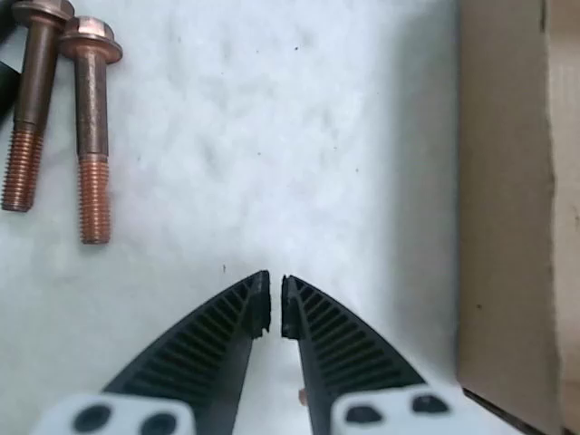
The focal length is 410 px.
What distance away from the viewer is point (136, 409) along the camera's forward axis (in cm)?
7.2

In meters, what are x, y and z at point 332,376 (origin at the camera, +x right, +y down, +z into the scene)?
(0.007, 0.034, 0.089)

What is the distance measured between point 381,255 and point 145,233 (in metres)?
0.101

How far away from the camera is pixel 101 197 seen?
15.0 cm

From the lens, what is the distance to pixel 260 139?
0.179 m

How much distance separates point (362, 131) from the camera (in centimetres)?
18.7

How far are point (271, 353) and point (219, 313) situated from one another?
0.239 ft

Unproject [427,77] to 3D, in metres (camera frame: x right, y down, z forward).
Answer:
(0.062, -0.067, 0.195)

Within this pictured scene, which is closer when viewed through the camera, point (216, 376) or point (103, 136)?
point (216, 376)

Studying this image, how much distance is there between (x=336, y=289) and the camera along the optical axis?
17.8cm

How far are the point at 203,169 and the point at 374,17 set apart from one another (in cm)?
10.8

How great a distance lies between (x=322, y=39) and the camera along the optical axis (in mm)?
188

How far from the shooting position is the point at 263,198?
0.578ft

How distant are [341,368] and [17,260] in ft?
0.445

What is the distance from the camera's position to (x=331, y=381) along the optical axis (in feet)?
0.287

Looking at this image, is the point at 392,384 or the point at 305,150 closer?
the point at 392,384

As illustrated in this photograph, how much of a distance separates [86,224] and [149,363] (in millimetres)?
79

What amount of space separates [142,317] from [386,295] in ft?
0.337

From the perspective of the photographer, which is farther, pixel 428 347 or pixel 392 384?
pixel 428 347

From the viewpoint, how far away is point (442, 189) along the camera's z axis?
192 millimetres

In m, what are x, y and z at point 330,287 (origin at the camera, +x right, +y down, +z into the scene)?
(0.014, 0.030, 0.177)
